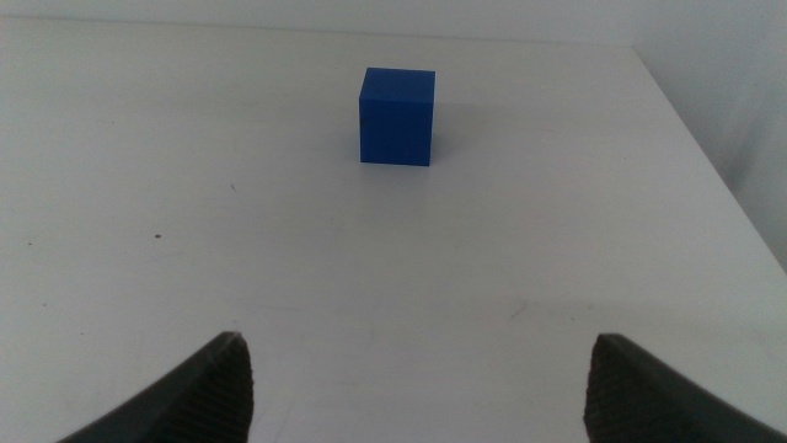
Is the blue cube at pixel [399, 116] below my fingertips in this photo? no
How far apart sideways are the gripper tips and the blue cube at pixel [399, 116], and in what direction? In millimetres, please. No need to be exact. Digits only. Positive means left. 4
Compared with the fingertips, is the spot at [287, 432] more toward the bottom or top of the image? bottom
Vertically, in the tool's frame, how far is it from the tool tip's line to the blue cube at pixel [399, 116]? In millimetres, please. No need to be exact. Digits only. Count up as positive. 5
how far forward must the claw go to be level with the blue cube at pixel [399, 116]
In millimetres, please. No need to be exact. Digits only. 285
